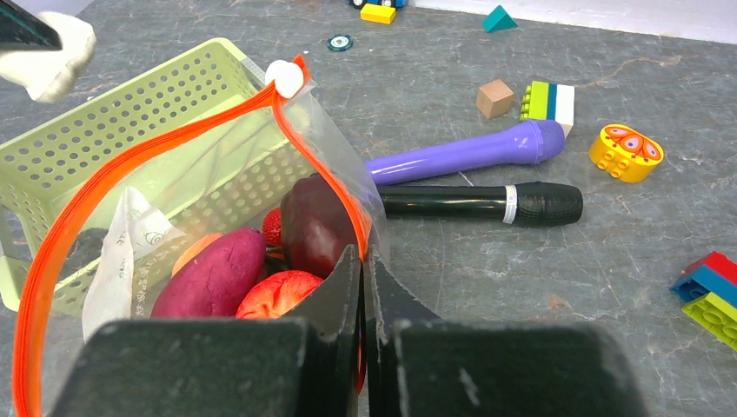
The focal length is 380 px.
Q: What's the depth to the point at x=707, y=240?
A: 14.2 in
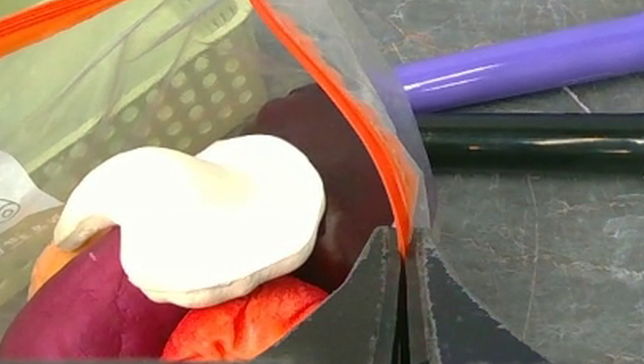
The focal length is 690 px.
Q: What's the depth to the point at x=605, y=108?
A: 15.4 in
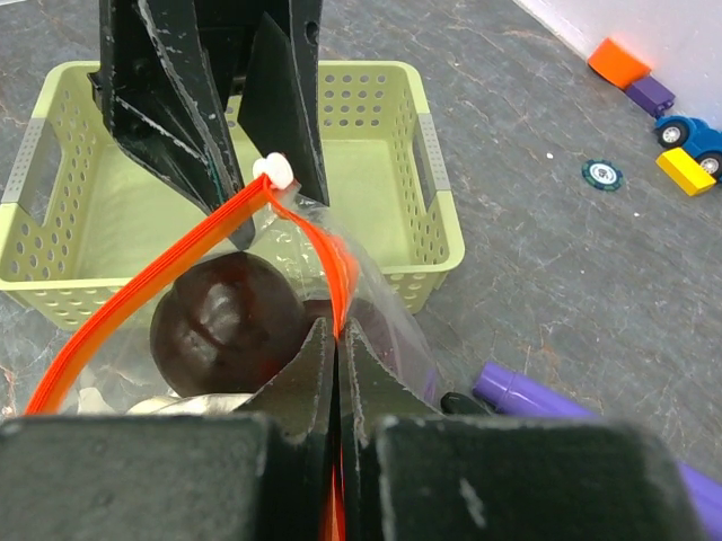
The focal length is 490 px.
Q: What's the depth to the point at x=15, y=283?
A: 10.7 in
